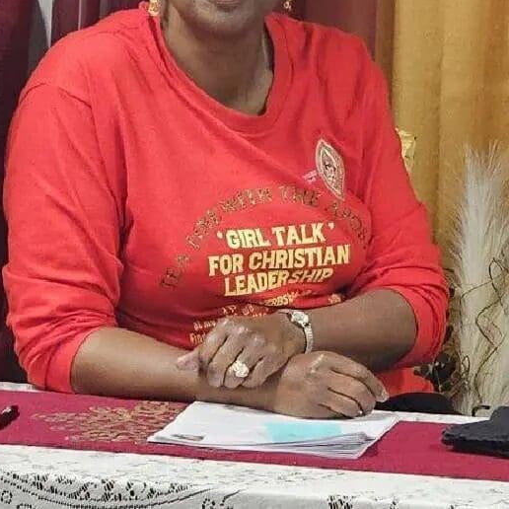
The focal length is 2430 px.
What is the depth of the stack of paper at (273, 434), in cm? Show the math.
Edge pixels: (167, 424), (381, 437)
Physical span ≈ 19.6 cm
Span in the image = √((381 - 167)² + (437 - 424)²) = 214 px
Depth = focal length · physical span / span in the image = 2430 · 19.6 / 214 = 222.6 cm
